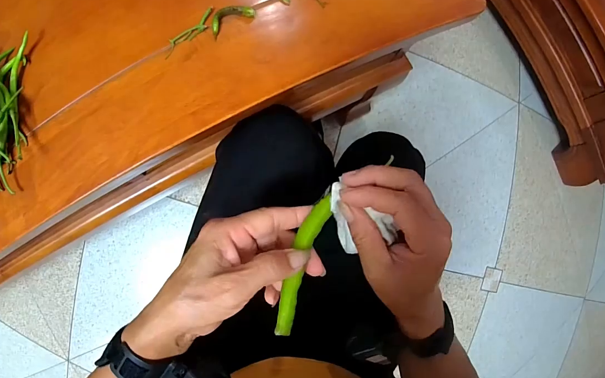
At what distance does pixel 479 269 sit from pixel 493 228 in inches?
5.05

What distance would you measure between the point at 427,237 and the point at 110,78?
0.945ft

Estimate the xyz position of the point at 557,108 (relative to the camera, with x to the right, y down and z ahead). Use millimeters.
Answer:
(850, -255, 868)

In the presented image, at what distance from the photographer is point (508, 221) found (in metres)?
0.92

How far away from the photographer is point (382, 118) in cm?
87.5

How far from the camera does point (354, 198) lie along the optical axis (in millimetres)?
222

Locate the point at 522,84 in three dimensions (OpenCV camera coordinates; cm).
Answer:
(77.0, -35.2, 96.2)

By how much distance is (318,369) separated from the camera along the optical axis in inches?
13.92

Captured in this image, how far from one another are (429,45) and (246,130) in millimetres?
776

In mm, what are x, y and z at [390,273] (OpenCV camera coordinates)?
(62, 58, 225)

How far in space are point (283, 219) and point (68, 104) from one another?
8.87 inches

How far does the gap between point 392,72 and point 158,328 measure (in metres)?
0.50

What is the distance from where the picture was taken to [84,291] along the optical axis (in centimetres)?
74.1

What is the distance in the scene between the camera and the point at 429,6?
29.8cm

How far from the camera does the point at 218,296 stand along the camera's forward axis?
19.6 centimetres

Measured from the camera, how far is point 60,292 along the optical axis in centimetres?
73.0

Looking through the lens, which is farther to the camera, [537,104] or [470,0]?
[537,104]

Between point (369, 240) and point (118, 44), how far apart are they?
27.4cm

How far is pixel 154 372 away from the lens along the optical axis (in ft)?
0.70
